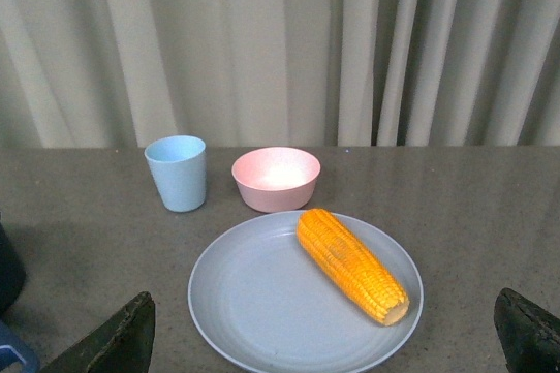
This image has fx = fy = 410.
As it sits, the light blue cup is 84 mm tall.
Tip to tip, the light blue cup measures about 105 mm.
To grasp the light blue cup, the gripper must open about 66 mm.
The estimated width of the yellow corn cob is 46 mm.
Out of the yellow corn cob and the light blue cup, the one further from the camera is the light blue cup.
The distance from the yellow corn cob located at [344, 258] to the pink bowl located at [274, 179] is 249 mm.
